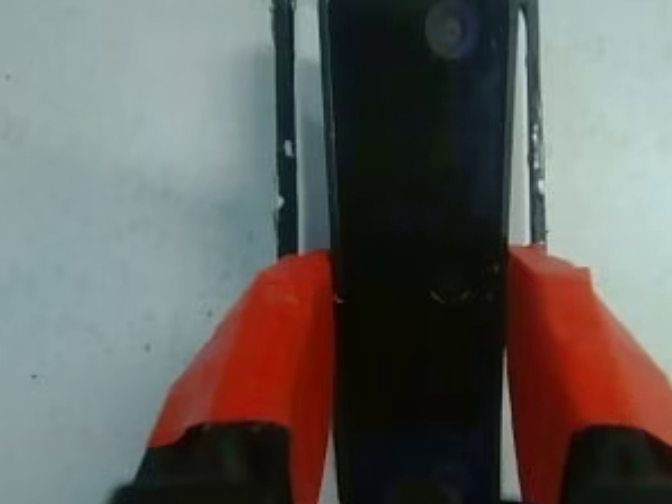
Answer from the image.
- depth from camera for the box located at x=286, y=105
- Approx. 13.0 centimetres.
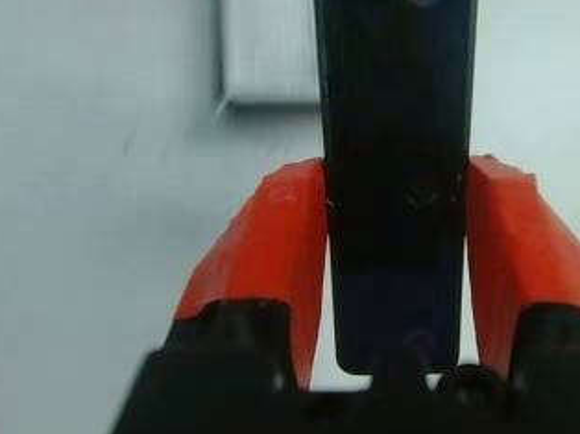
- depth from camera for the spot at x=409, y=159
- Approx. 11.0 centimetres.
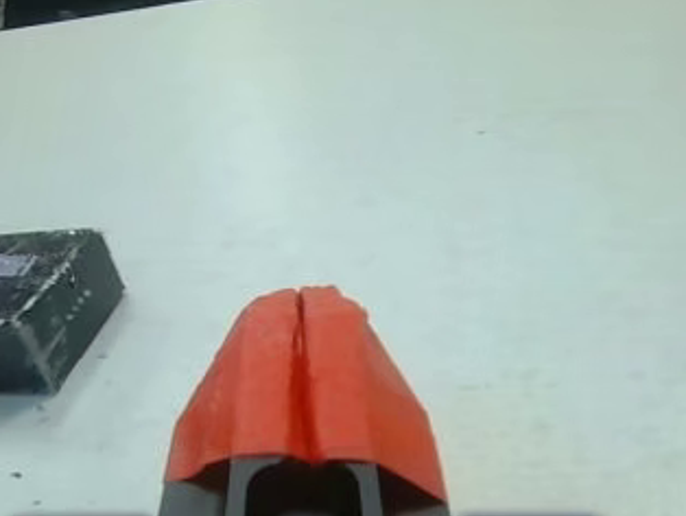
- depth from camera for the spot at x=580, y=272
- Approx. 19.9 centimetres.
